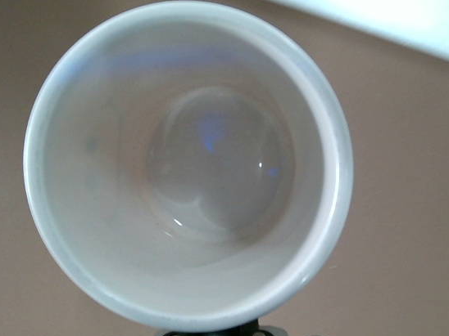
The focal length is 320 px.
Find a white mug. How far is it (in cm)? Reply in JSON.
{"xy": [188, 162], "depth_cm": 17.1}
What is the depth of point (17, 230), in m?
0.197
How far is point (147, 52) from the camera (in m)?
0.116
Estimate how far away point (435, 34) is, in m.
0.198
